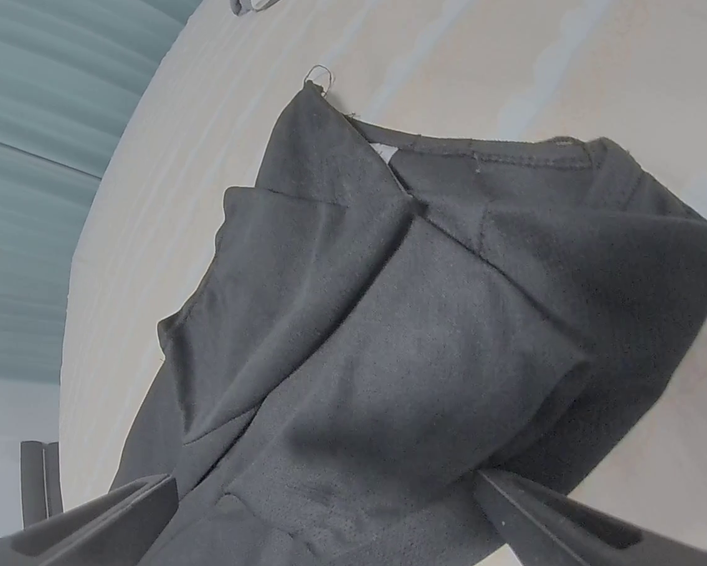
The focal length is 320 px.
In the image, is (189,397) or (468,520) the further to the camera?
(189,397)

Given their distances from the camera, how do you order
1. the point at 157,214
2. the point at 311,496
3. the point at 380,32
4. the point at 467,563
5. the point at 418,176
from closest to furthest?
the point at 467,563 → the point at 311,496 → the point at 418,176 → the point at 380,32 → the point at 157,214

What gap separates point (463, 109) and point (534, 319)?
0.10 m

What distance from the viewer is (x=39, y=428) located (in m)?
1.39

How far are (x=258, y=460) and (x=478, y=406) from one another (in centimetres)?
10.2

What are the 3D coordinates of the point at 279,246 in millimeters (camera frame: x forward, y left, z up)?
(155, 36, 18)

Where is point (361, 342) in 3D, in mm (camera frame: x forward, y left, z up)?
(117, -3, -22)

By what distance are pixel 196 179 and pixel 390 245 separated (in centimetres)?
26.1

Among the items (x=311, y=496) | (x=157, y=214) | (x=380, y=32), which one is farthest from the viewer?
(x=157, y=214)

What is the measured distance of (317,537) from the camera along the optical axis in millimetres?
102

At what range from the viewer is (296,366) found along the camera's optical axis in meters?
0.13

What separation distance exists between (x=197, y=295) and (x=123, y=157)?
0.83m

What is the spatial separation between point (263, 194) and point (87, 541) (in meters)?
0.17

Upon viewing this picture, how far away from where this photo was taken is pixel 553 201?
0.10m

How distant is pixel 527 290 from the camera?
0.289 ft

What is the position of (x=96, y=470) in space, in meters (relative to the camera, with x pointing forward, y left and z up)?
(0.331, 0.370, -0.267)

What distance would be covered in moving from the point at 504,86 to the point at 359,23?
13.8 centimetres

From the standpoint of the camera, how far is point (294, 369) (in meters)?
0.13

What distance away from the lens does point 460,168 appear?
0.412ft

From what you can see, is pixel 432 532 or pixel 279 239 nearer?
pixel 432 532

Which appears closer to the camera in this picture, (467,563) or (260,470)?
(467,563)

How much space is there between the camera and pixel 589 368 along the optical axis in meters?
0.07

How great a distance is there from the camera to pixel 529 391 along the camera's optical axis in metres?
0.08
